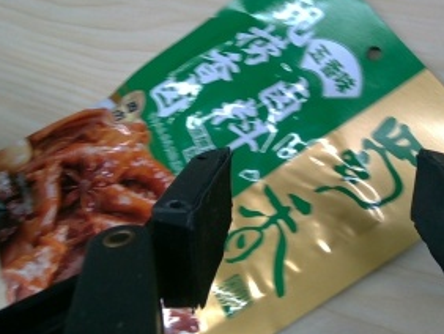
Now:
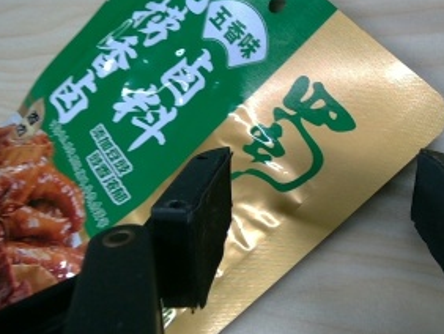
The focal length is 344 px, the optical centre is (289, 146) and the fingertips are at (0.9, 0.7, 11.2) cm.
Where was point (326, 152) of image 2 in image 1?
[406, 182]
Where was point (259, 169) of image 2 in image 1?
[346, 187]
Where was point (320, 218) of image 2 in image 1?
[395, 236]
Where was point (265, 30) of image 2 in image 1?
[360, 73]
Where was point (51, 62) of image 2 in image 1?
[151, 59]
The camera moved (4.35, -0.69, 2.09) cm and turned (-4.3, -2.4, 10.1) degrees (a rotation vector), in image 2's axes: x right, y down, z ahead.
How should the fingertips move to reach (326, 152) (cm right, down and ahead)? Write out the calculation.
Same point in image 1: (406, 182)
Lens distortion: small
Corrected for the turn = (406, 182) rotated by (4.3, 2.4, -10.1) degrees = (424, 134)
Disparity in x = 424 - 326 = 98 px
Pixels from centre = 424 - 289 = 135 px
Depth = (focal length * move right - pixels from centre * move ahead) / disparity = (344 * 4.35 - 135 * 2.09) / 98 = (1496.4 - 282.15) / 98 = 1214.25 / 98 = 12.4 cm
Right of the camera = (x - centre x) * depth / focal length = (326 - 289) * 12.4 / 344 = 1.3 cm
Down from the camera = (y - centre y) * depth / focal length = (152 - 146) * 12.4 / 344 = 0.2 cm
From the fingertips = (right, down, depth) - fingertips = (1.3, 0.2, 12.4) - (0.9, 0.7, 11.2) = (0.4, -0.5, 1.2) cm
Between the fingers? maybe
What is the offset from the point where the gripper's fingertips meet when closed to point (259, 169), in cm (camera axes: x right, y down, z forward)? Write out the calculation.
Same point in image 1: (346, 187)
Lens distortion: small
Corrected for the turn = (346, 187) rotated by (4.3, 2.4, -10.1) degrees = (365, 149)
Disparity in x = 365 - 259 = 106 px
Pixels from centre = 365 - 289 = 76 px
Depth = (focal length * move right - pixels from centre * move ahead) / disparity = (344 * 4.35 - 76 * 2.09) / 106 = (1496.4 - 158.84) / 106 = 1337.56 / 106 = 12.6 cm
Right of the camera = (x - centre x) * depth / focal length = (259 - 289) * 12.6 / 344 = -1.1 cm
Down from the camera = (y - centre y) * depth / focal length = (169 - 146) * 12.6 / 344 = 0.8 cm
From the fingertips = (right, down, depth) - fingertips = (-1.1, 0.8, 12.6) - (0.9, 0.7, 11.2) = (-2.0, 0.1, 1.4) cm
Between the fingers? maybe
